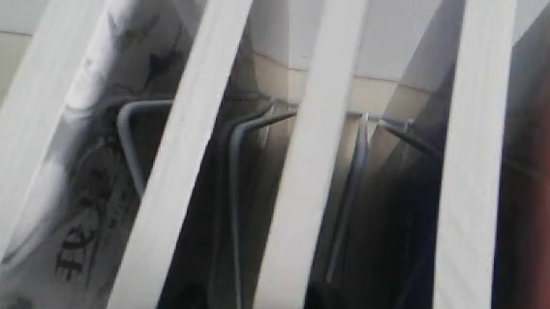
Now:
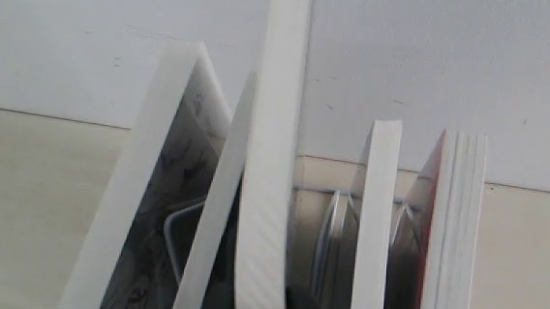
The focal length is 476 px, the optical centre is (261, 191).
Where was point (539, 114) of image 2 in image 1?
out of view
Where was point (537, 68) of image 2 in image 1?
out of view
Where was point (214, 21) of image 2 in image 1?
out of view
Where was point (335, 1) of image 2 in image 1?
out of view
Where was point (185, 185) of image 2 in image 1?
[154, 79]
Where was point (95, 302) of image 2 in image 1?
out of view
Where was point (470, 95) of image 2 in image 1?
out of view
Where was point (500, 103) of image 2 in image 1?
out of view
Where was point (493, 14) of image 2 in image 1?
out of view
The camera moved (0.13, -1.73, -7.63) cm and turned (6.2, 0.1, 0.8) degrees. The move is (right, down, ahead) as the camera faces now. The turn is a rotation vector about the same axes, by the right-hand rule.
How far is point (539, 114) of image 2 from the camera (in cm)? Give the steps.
In image 1: out of view, so can't triangulate
Depth: about 30.1 cm
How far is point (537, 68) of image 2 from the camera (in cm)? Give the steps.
In image 1: out of view, so can't triangulate
Depth: about 26.4 cm
